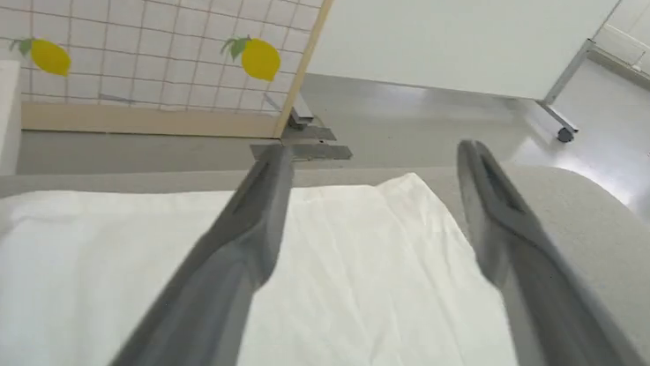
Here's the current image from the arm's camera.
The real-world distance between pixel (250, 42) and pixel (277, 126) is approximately 8.8 inches.
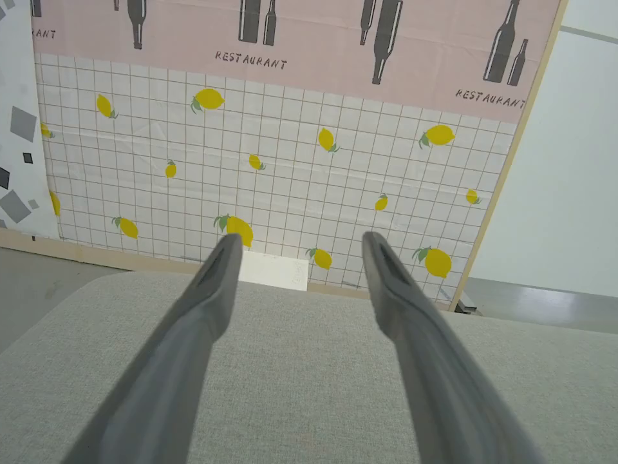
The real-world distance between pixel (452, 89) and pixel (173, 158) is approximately 29.1 inches.
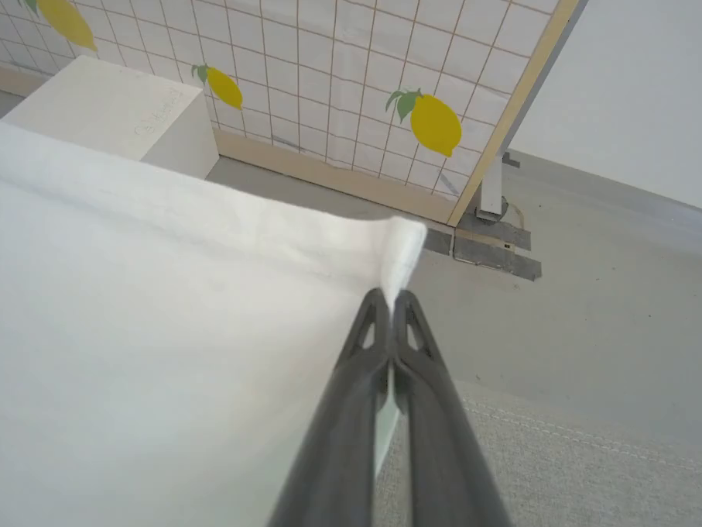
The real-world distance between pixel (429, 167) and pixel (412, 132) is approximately 2.7 inches.
